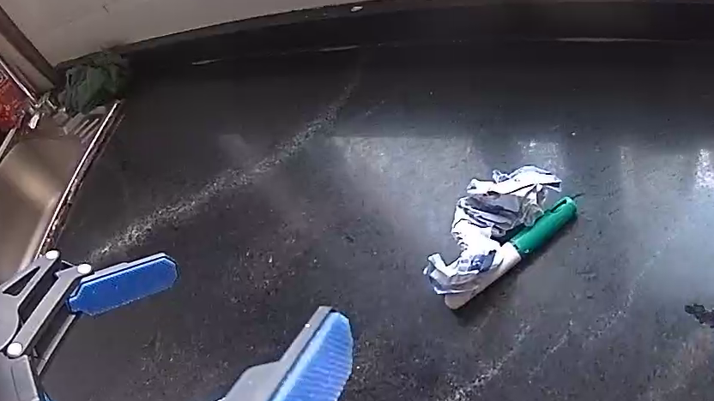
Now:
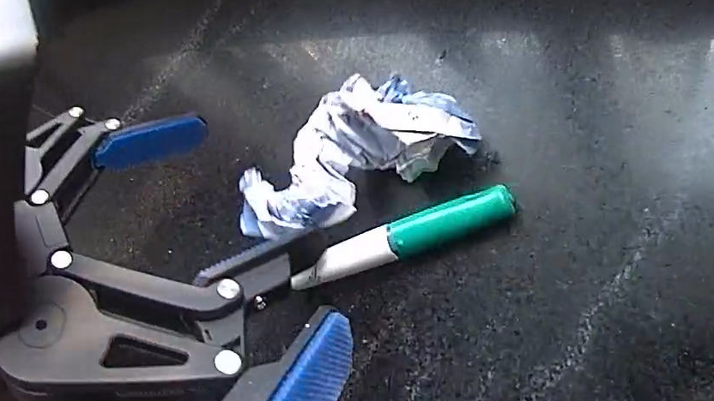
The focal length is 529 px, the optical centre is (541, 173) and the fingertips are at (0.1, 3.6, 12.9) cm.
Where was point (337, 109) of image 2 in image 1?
[473, 193]
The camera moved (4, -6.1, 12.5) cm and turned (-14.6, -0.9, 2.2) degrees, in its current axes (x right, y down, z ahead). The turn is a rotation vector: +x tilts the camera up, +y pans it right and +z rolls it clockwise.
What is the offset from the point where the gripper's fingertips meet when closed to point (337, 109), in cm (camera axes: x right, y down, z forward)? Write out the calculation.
Match in image 1: (473, 193)
Lens distortion: too large to triangulate
Depth ≈ 17.9 cm
Right of the camera ≈ -7.3 cm
Down from the camera ≈ -2.3 cm
Offset = (right, down, depth) - fingertips = (-7.3, -2.3, 17.9) - (0.1, 3.6, 12.9) = (-7.4, -5.9, 5.0) cm
Between the fingers? no
